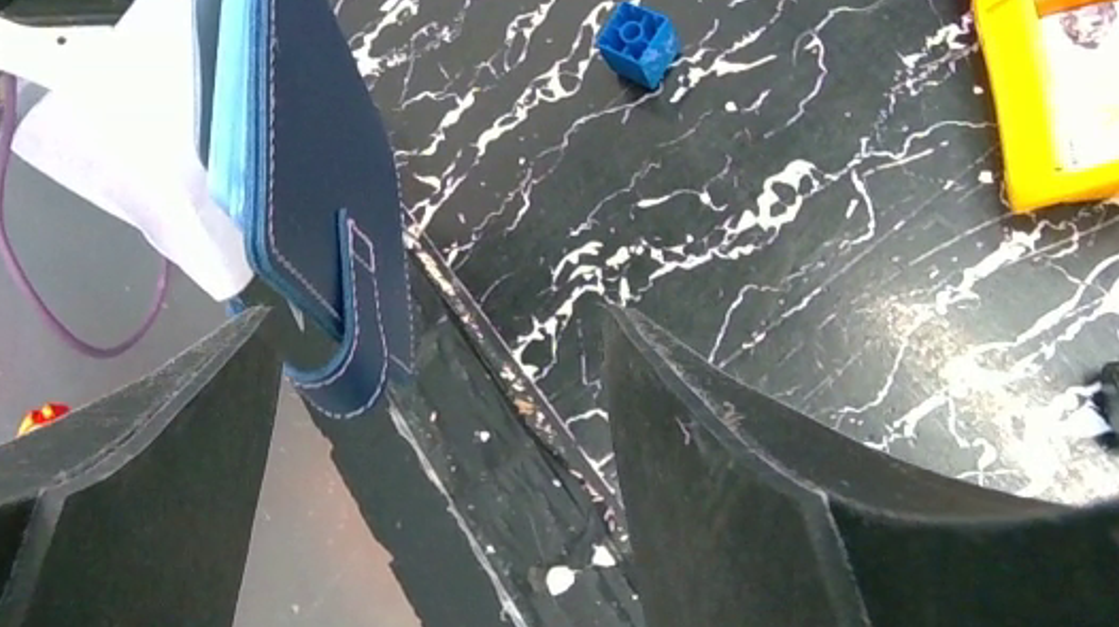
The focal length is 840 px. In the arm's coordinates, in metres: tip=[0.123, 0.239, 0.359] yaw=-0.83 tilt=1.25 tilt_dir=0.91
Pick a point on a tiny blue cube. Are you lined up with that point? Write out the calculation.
Tiny blue cube: pixel (639, 41)
Going straight down, the gripper lands at: (734, 453)
Error right in the picture ≈ -0.022 m
Error up in the picture ≈ 0.231 m
Picture right, in the arm's axes = (cos(yaw), sin(yaw)) = (cos(-0.83), sin(-0.83)) = (0.675, -0.738)
Picture up, in the arm's axes = (-sin(yaw), cos(yaw)) = (0.738, 0.675)
Move = error right × picture right + error up × picture up = -0.022 × (0.675, -0.738) + 0.231 × (0.738, 0.675) = (0.156, 0.172) m
Goal = tip + move = (0.123, 0.239) + (0.156, 0.172) = (0.279, 0.411) m
Length of the move = √(0.156² + 0.172²) = 0.232 m
Lined up (within 0.02 m)? 0.232 ≥ 0.02, so no
